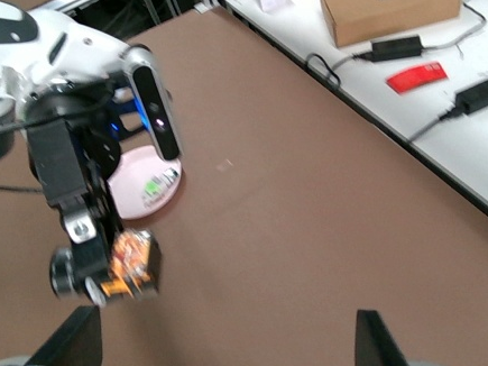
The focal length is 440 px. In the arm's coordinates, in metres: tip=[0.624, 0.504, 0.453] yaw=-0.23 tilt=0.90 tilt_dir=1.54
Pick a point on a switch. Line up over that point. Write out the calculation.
Switch: pixel (129, 266)
Spot straight below the gripper: below the image
Gap right in the image: about -0.136 m
Gap up in the image: about 0.117 m
Image right, in the arm's axes = (cos(yaw), sin(yaw)) = (cos(-0.23), sin(-0.23)) = (0.974, -0.228)
Image up, in the arm's axes = (-sin(yaw), cos(yaw)) = (0.228, 0.974)
Move = gap right * image right + gap up * image up = -0.136 * (0.974, -0.228) + 0.117 * (0.228, 0.974) = (-0.106, 0.145) m
Goal = tip + move = (0.624, 0.504) + (-0.106, 0.145) = (0.518, 0.649) m
Distance to move = sqrt((-0.106)^2 + 0.145^2) = 0.180 m
Lined up already (within 0.02 m)? 0.180 >= 0.02, so no
